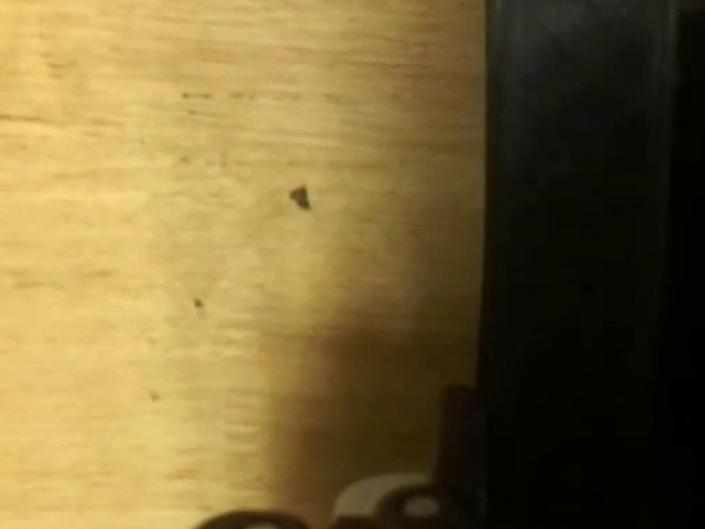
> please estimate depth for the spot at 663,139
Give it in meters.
0.142 m
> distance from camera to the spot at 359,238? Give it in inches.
7.6 in
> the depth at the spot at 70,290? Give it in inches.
7.8 in
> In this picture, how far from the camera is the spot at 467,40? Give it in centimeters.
18.5 cm
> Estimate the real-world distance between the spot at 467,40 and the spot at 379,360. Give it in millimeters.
63 mm
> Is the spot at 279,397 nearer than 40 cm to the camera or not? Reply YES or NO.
YES
